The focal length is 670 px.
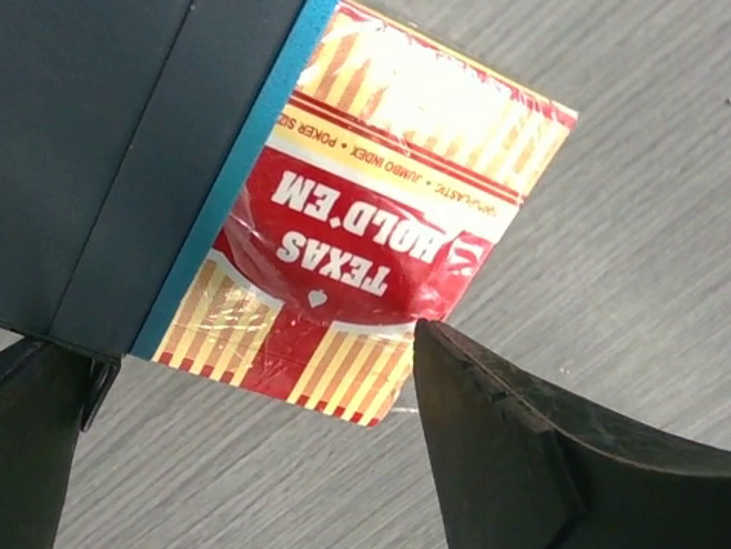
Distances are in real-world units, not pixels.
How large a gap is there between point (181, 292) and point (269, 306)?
3.7 cm

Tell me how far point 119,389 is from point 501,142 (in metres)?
0.117

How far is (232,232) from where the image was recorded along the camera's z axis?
0.142 meters

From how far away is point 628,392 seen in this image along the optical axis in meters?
0.220

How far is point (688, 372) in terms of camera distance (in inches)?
8.73

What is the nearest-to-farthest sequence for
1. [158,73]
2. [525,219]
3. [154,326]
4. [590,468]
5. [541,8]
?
[590,468], [158,73], [154,326], [541,8], [525,219]

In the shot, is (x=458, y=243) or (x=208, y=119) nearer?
(x=208, y=119)

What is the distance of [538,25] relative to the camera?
6.06 inches

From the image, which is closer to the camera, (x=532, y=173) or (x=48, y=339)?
(x=48, y=339)

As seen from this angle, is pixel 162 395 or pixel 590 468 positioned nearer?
pixel 590 468

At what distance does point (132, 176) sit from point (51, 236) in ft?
0.059

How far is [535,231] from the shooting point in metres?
0.182

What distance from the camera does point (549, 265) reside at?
0.189 meters

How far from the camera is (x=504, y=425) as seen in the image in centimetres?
9.9

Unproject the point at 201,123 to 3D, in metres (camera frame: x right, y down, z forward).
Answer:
(-0.026, -0.024, 0.104)

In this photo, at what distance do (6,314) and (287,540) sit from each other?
0.141 meters

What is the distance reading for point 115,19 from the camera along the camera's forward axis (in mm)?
92

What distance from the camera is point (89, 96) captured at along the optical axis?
0.318 ft

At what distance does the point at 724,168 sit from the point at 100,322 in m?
0.160

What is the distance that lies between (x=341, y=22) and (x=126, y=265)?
0.063 meters

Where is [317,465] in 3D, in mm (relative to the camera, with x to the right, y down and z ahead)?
(-16, 58, 207)

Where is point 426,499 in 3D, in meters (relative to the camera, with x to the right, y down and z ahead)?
(0.019, 0.073, 0.225)

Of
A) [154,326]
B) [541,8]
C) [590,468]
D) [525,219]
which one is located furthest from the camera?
[525,219]
